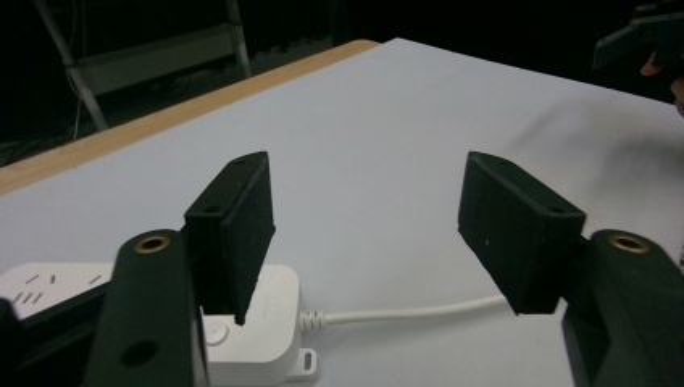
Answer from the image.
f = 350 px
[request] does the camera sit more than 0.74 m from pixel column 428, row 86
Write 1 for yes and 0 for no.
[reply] 0
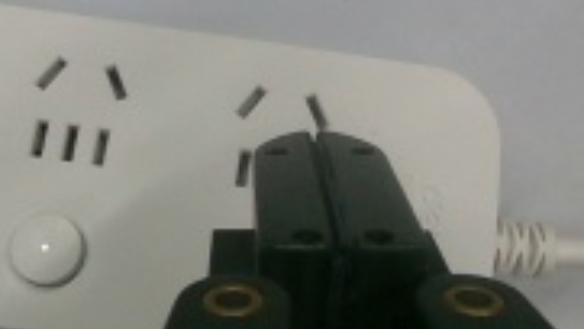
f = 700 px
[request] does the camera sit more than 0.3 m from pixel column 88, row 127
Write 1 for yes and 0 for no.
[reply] 0
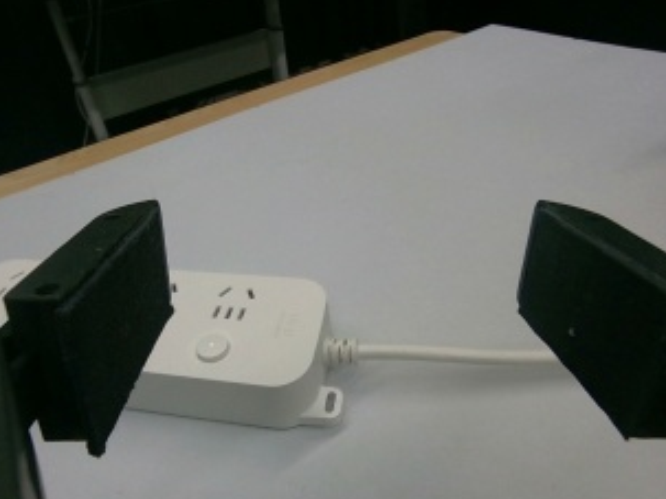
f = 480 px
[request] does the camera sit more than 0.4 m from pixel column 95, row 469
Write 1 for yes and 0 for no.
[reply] 0
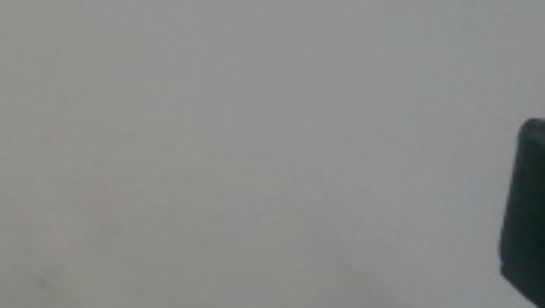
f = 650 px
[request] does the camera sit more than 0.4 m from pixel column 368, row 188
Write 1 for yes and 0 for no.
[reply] 0
